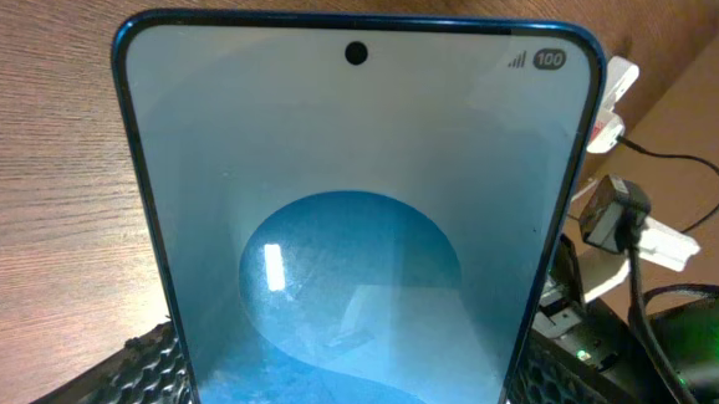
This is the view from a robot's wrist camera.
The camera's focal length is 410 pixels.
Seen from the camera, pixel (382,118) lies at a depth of 58 mm.
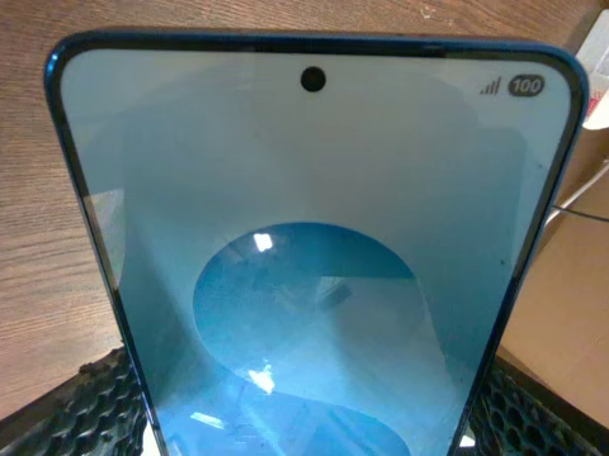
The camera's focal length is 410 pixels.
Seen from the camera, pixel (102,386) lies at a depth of 80 mm.
